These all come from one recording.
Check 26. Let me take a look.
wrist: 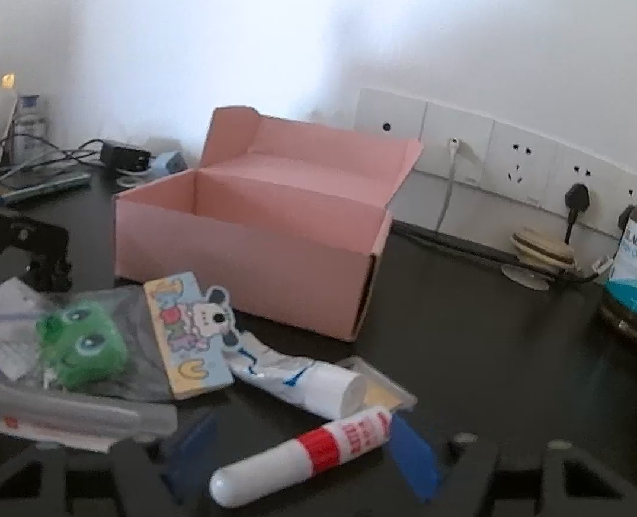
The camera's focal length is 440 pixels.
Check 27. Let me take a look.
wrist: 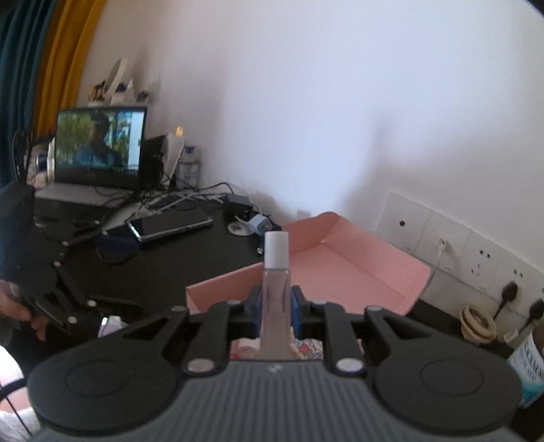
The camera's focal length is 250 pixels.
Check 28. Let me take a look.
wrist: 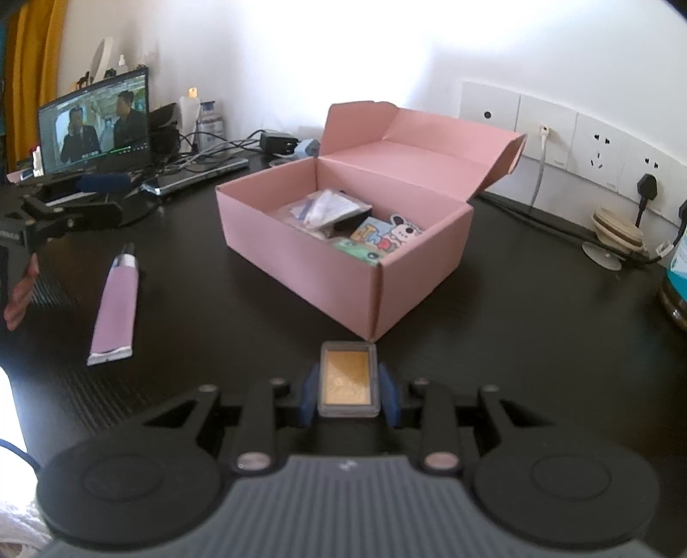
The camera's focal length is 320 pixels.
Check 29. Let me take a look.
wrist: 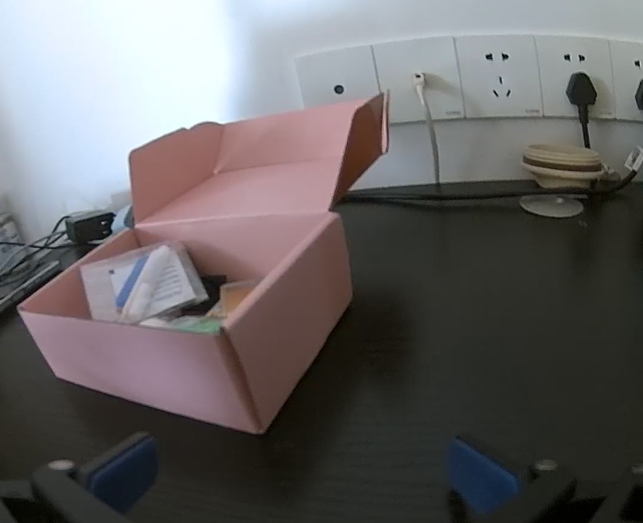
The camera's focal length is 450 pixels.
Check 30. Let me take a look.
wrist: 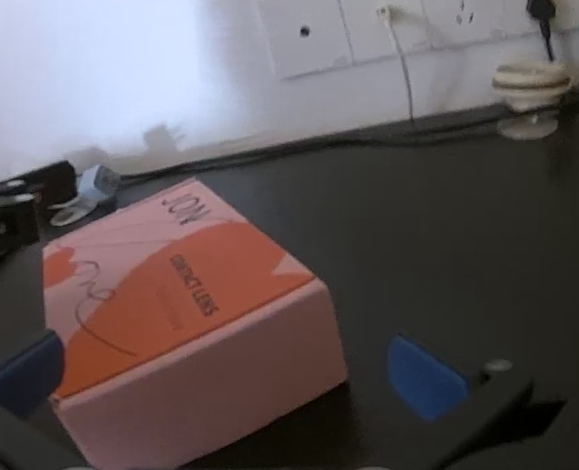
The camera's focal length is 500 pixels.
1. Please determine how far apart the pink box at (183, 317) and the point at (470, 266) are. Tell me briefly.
Estimated: 16.8 cm.
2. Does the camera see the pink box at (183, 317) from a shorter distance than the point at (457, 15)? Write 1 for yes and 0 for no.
1
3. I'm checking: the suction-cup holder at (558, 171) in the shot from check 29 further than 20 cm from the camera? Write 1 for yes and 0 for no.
1
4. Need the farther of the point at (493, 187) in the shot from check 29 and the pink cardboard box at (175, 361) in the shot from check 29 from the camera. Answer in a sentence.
The point at (493, 187) in the shot from check 29 is further.
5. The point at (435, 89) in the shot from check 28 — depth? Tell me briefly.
Around 39.4 cm.
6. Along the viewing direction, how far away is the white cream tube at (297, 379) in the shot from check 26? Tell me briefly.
Maybe 19.2 cm.
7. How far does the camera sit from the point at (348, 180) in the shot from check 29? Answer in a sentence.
I'd estimate 26.5 cm.
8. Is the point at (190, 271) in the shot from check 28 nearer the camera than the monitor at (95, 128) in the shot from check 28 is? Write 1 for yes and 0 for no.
1
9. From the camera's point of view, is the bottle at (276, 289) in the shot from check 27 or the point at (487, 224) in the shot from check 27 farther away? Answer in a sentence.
It would be the point at (487, 224) in the shot from check 27.
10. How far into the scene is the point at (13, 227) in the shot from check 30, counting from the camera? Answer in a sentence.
Its depth is about 16.3 cm.
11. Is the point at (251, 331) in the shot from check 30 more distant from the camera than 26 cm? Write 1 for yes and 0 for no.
0
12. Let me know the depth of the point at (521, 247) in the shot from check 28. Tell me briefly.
29.5 cm.
